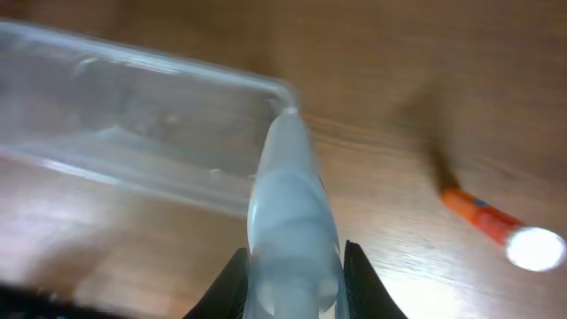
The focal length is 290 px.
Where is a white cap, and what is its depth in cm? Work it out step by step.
Position in the image: (534, 244)
Edge pixels: (530, 269), (541, 228)
Size in pixels = √((541 - 530)² + (269 - 228)²) = 42 px
Actual size ≈ 3.4 cm
Distance from the camera = focal length × actual size / size in pixels = 290 × 3.4 / 42 = 23.5 cm
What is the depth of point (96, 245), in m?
0.417
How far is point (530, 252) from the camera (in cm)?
21.7
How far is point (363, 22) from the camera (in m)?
0.332
